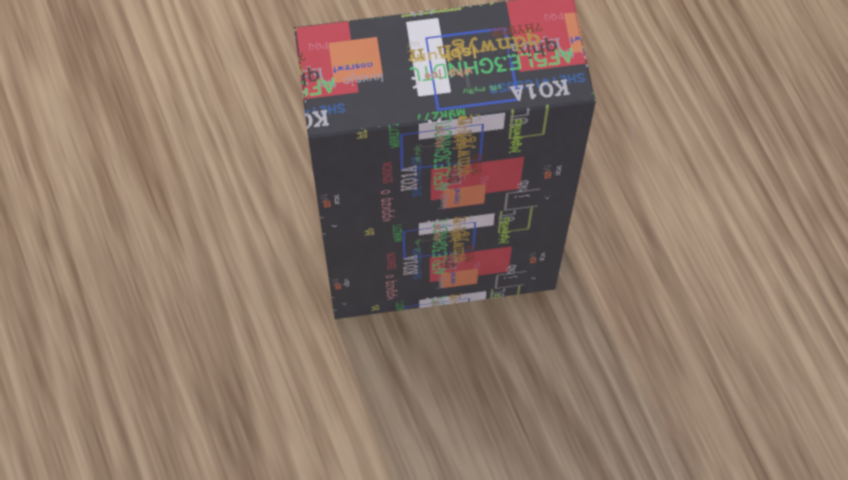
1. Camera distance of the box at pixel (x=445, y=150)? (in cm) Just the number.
51.8
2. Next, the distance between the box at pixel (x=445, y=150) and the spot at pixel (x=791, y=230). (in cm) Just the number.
21.1
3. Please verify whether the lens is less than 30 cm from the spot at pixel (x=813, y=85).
No
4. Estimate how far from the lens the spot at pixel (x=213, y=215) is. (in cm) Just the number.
66.7
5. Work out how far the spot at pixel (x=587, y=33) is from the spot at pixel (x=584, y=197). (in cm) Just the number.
8.1
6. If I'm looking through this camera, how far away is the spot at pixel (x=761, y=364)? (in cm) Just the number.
64.1
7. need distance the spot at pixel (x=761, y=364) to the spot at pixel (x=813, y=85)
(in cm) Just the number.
13.5
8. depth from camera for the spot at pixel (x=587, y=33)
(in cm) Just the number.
70.2
